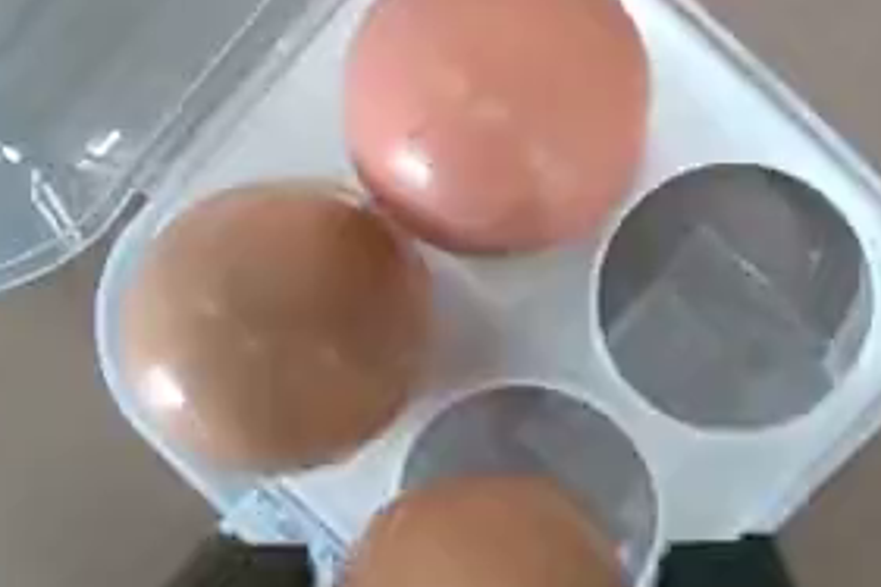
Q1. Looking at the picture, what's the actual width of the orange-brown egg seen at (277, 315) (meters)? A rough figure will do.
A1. 0.04

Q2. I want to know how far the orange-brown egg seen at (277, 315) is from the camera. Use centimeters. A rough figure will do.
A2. 16

